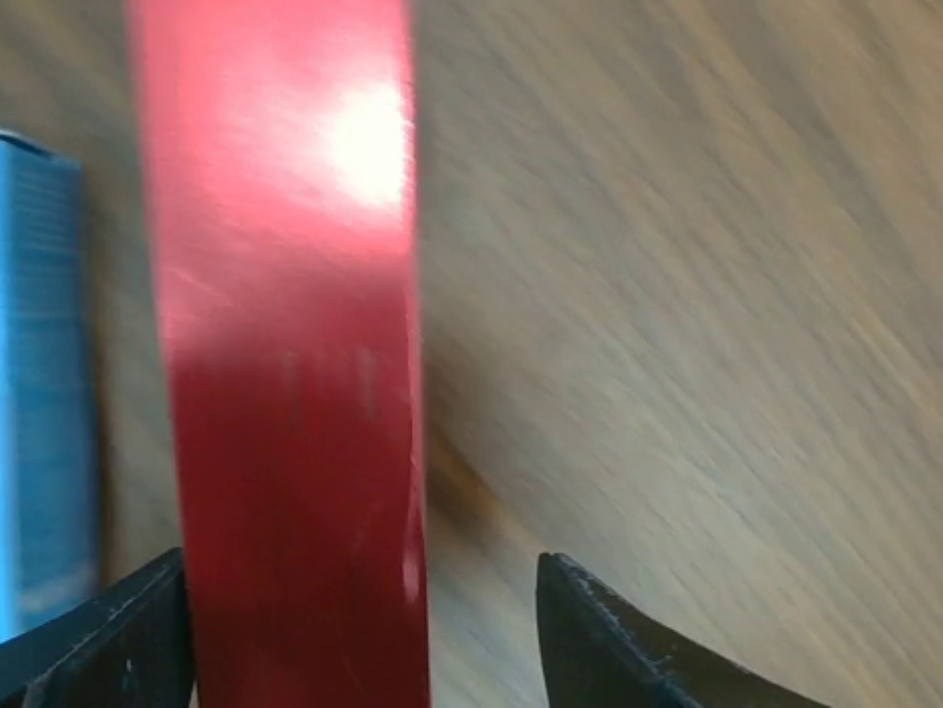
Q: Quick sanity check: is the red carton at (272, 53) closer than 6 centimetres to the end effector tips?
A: no
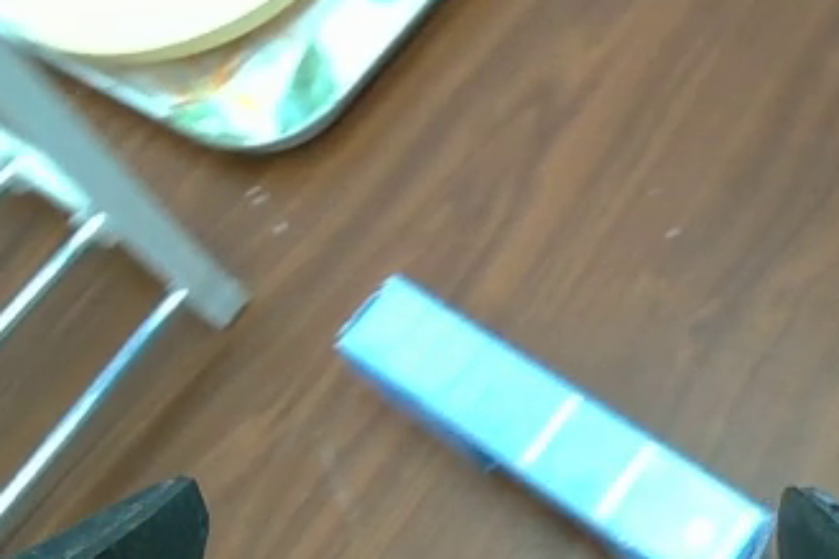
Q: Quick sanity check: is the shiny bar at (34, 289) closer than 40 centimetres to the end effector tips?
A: yes
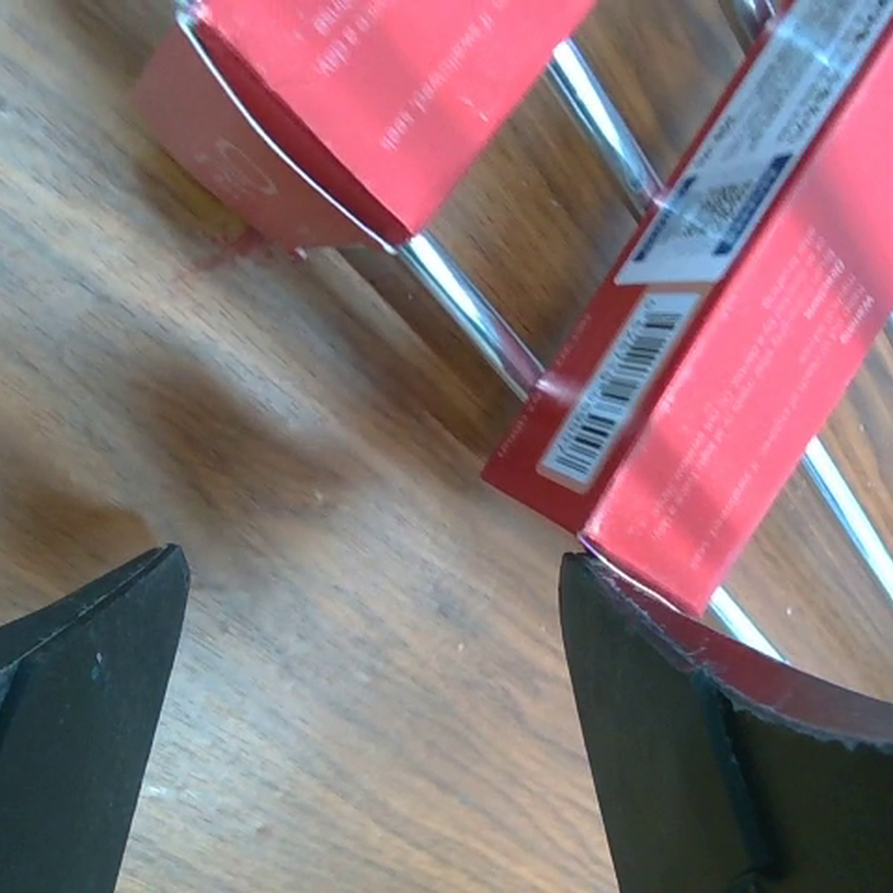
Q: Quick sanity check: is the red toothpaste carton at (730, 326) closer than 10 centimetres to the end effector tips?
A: yes
